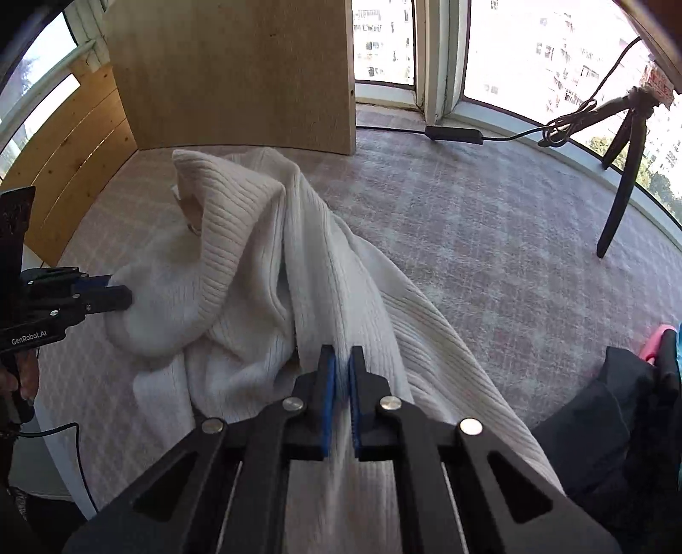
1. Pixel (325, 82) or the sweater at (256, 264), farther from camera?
It would be pixel (325, 82).
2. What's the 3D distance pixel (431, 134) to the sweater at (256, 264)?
Approximately 10.4 in.
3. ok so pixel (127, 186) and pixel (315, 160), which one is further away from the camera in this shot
Pixel (127, 186) sits farther back.
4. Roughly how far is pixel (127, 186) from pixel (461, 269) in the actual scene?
It comes to 23.5 in.
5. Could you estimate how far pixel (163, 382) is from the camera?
It's 5.6 in away.
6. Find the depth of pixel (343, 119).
It's roughly 9.9 in from the lens.
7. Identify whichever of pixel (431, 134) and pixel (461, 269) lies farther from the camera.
I think pixel (431, 134).
